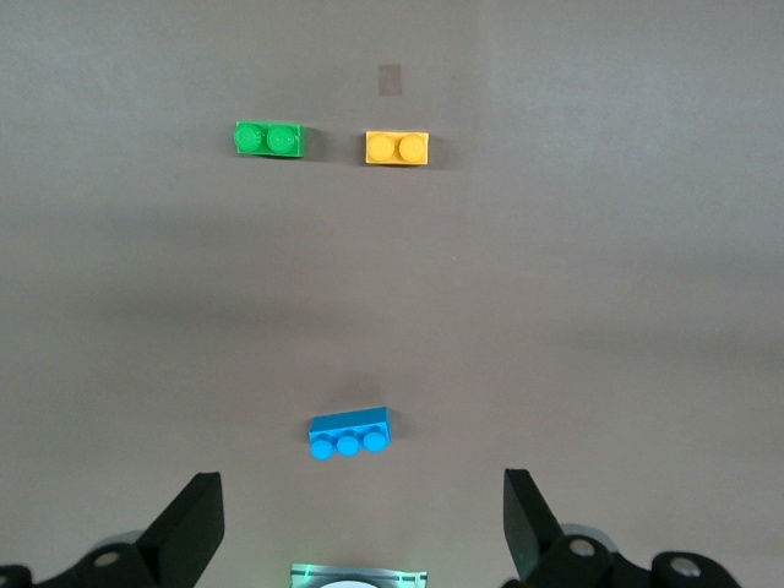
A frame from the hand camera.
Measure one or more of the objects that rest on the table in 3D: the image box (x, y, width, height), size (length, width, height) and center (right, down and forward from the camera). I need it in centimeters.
yellow toy brick: [365, 130, 64, 35], [5.9, 3.2, 5.2], [0.6, -15.0, 49.0] cm
green toy brick: [234, 120, 72, 38], [6.6, 3.3, 4.9], [-12.2, -15.8, 49.0] cm
blue toy brick: [309, 407, 83, 54], [9.7, 3.5, 5.3], [-5.0, 16.5, 57.9] cm

